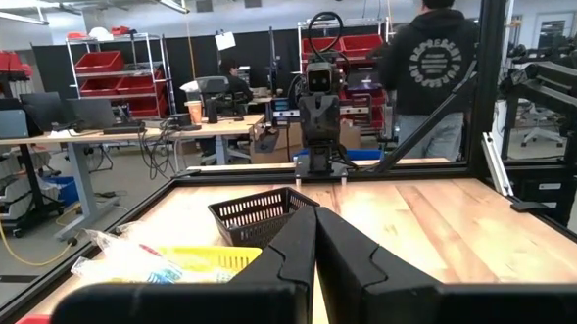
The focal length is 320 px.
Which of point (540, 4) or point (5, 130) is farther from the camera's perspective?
point (540, 4)

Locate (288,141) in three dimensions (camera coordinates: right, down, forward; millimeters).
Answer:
(-1, -148, 2306)

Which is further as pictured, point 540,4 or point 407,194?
point 540,4

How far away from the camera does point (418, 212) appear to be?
57.7 centimetres

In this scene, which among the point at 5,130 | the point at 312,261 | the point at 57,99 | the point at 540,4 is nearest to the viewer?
the point at 312,261

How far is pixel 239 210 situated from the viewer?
0.550m

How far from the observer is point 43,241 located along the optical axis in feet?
8.175

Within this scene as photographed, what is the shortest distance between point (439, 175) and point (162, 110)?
3555 millimetres

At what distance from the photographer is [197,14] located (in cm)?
405.3

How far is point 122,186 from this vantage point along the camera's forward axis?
3.594 m

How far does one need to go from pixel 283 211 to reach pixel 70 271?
340mm

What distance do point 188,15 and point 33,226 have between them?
2.943 metres

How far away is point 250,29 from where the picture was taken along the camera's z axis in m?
4.032

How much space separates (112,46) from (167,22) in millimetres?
756

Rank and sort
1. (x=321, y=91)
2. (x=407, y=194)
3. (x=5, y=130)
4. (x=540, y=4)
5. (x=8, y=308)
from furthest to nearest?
(x=540, y=4)
(x=5, y=130)
(x=407, y=194)
(x=321, y=91)
(x=8, y=308)

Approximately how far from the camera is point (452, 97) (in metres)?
0.689

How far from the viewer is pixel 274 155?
2.265 m

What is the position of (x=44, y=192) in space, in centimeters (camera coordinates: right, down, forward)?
(-230.9, 28.8, 295.1)

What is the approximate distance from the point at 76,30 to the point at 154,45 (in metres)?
1.378

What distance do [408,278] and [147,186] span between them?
3848mm

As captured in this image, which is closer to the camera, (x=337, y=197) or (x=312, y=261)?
(x=312, y=261)

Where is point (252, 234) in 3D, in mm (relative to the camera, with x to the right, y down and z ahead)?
(-53, 105, 457)

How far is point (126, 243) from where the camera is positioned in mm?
380
